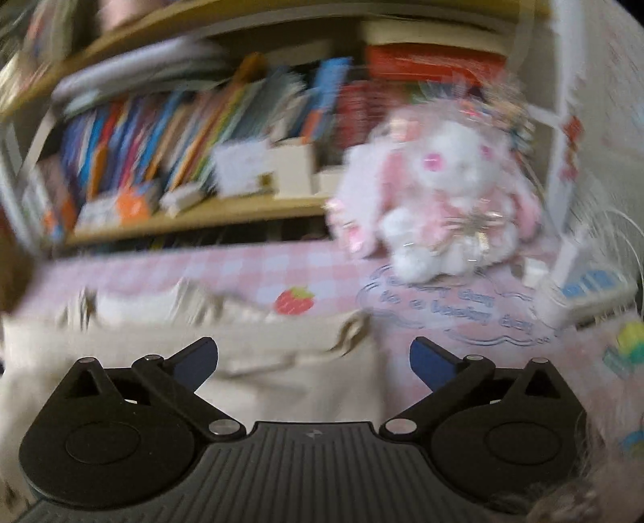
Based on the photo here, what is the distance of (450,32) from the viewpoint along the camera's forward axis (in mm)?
276

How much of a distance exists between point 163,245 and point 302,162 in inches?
9.72

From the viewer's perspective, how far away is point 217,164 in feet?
1.28

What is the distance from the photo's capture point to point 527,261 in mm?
261

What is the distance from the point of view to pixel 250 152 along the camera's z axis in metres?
0.38

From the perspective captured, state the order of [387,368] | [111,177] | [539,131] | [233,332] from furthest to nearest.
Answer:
[111,177]
[539,131]
[233,332]
[387,368]

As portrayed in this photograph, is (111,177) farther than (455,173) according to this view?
Yes

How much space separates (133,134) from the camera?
14.97 inches

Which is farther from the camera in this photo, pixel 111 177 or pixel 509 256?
pixel 111 177

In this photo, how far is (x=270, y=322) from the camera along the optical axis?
26.9cm

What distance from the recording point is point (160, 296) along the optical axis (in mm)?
304

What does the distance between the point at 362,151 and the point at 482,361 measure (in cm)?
26.6

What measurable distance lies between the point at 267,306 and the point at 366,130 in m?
0.26

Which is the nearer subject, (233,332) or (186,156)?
(233,332)

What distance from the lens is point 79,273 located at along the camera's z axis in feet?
1.25

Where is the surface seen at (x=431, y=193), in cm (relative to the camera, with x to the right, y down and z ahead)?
(10.9, -6.8, 25.3)

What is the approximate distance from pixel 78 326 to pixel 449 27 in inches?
23.91

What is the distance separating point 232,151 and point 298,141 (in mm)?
92

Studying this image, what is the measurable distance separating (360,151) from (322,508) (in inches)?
12.40

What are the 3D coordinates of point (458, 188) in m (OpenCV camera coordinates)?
(0.135, -0.073, 0.246)

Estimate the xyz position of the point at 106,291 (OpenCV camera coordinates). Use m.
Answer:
(-0.273, 0.031, 0.332)

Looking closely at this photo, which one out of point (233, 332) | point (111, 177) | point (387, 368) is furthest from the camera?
point (111, 177)

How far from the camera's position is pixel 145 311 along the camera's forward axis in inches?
11.33
